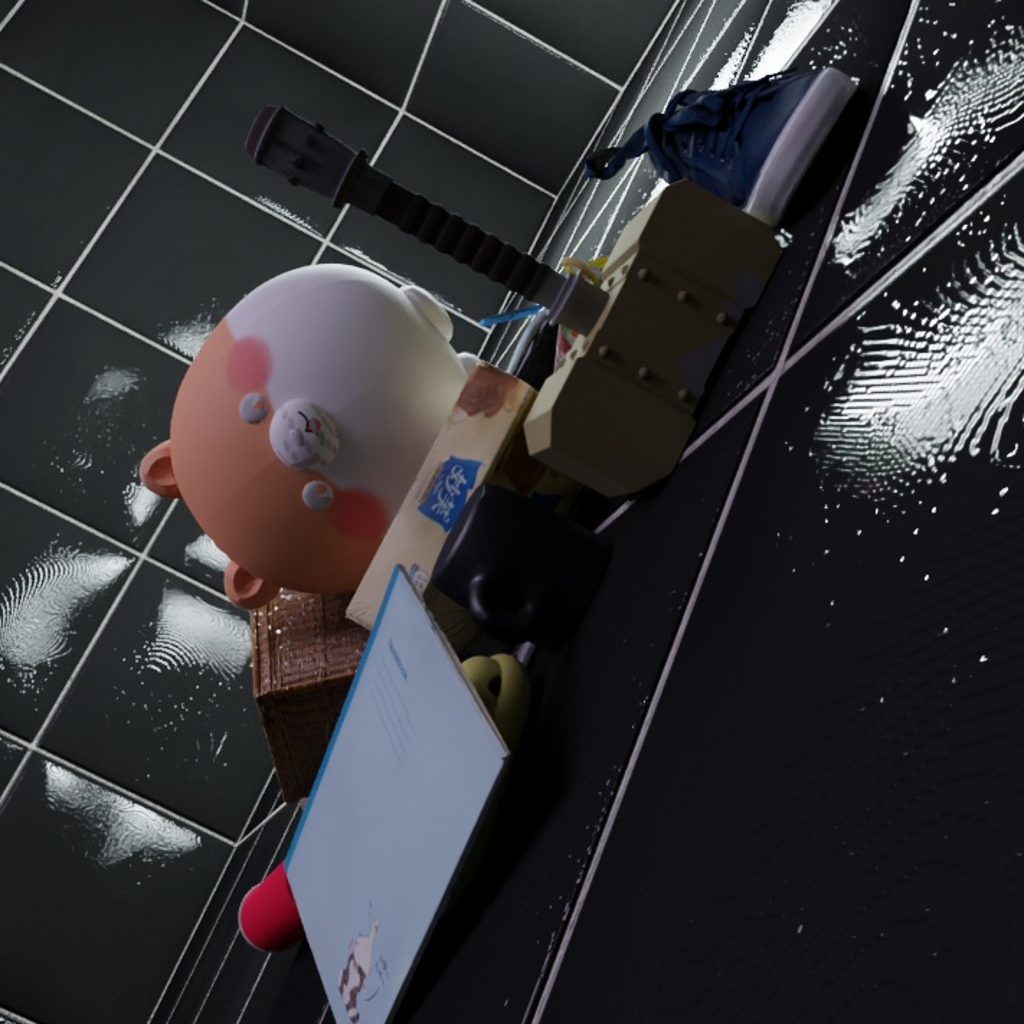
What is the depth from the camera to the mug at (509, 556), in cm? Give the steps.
Edge pixels: (451, 531), (588, 609)
Physical size parallel to the image plane ≈ 10.3 cm
Size in the image = sqrt((588 - 451)^2 + (609 - 531)^2) = 158 px
Focal length ≈ 1320 px
Depth = focal length * physical size / size in the image = 1320 * 10.3 / 158 = 86.1 cm
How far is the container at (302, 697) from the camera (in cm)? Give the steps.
Edge pixels: (295, 592), (295, 803)
Physical size parallel to the image plane ≈ 17.8 cm
Size in the image = 803 - 592 = 211 px
Depth = focal length * physical size / size in the image = 1320 * 17.8 / 211 = 111.4 cm
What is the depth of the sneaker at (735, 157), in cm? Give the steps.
Edge pixels: (583, 167), (855, 80)
Physical size parallel to the image plane ≈ 19.7 cm
Size in the image = sqrt((855 - 583)^2 + (167 - 80)^2) = 286 px
Depth = focal length * physical size / size in the image = 1320 * 19.7 / 286 = 90.9 cm
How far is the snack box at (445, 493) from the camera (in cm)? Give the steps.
Edge pixels: (505, 371), (369, 628)
Physical size parallel to the image plane ≈ 21.8 cm
Size in the image = sqrt((505 - 369)^2 + (628 - 371)^2) = 291 px
Depth = focal length * physical size / size in the image = 1320 * 21.8 / 291 = 98.9 cm
